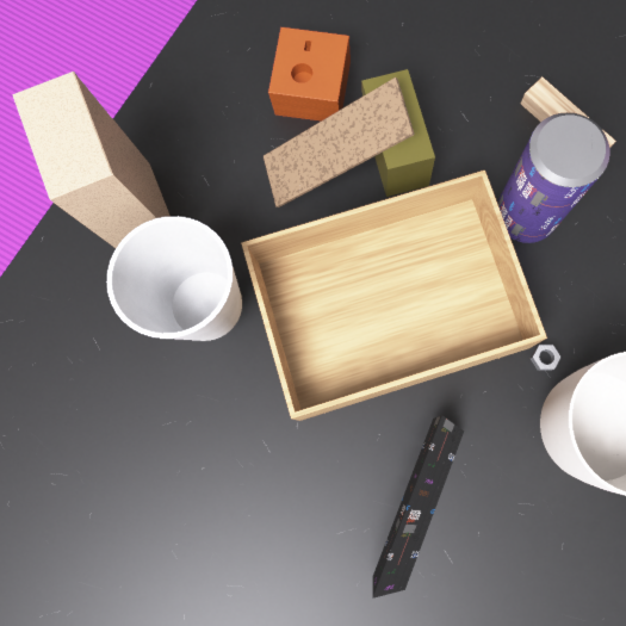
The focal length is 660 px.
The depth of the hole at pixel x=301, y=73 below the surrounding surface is 1.4 cm.
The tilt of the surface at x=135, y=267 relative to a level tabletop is 82°.
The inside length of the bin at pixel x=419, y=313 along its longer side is 18.9 cm.
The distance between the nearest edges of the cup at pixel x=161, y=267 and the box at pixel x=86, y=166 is 1.6 cm.
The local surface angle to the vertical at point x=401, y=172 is 1°.
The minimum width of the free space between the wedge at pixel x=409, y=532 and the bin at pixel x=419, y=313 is 3.0 cm.
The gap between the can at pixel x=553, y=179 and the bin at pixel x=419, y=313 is 1.0 cm.
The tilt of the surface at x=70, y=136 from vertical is 90°.
